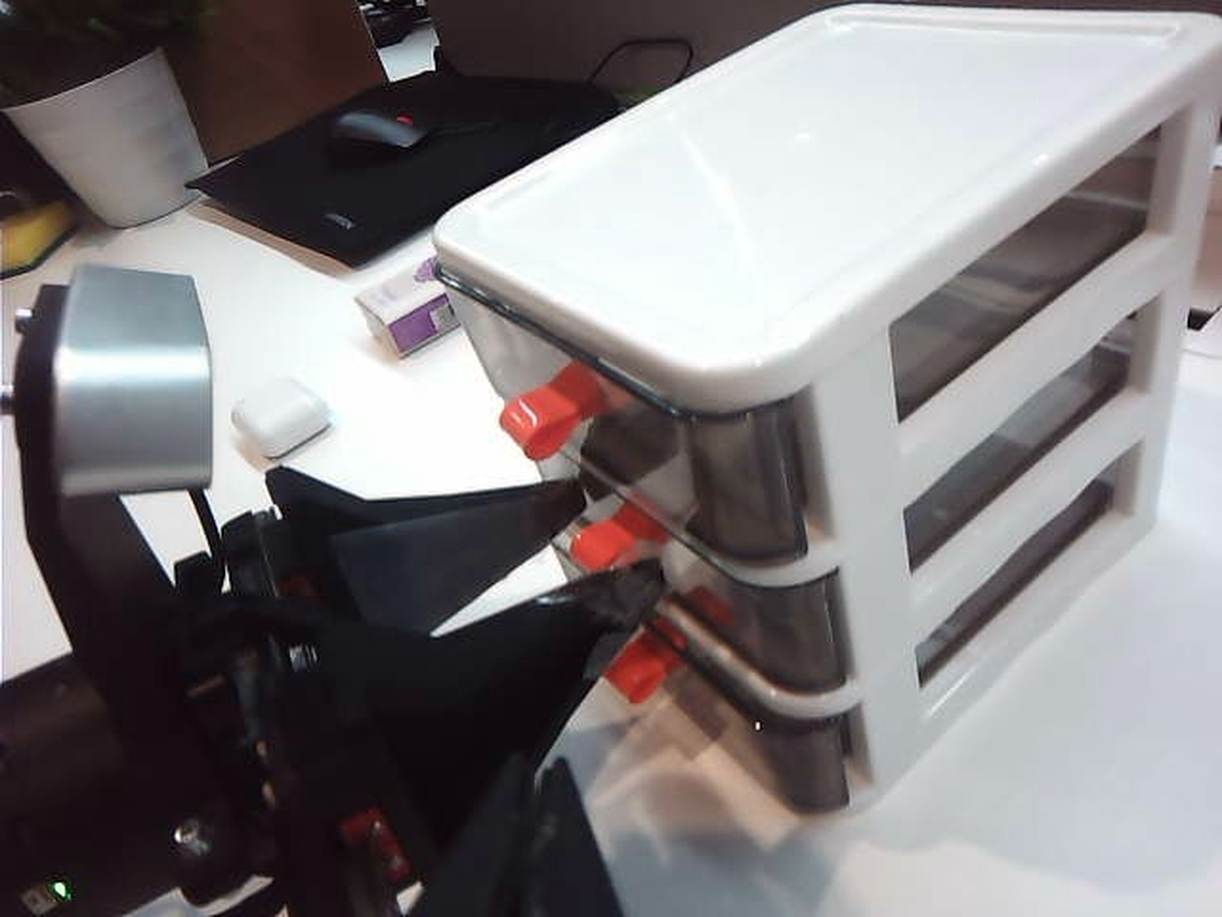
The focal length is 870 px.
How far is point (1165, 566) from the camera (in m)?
0.285
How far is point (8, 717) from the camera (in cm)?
17.8
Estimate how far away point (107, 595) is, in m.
0.155
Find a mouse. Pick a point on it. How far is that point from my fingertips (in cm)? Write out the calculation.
Where the fingertips would meet: pixel (540, 793), depth ≈ 9.6 cm
Mouse: pixel (363, 132), depth ≈ 75.0 cm
Ahead = object depth - fingertip depth = 75.0 - 9.6 = 65.4 cm
Right of the fingertips ≈ -21.3 cm
Down from the fingertips ≈ -31.5 cm
Straight-line distance = sqrt(ahead^2 + right^2 + down^2) = sqrt(65.4^2 + (-21.3)^2 + (-31.5)^2) = 75.7 cm
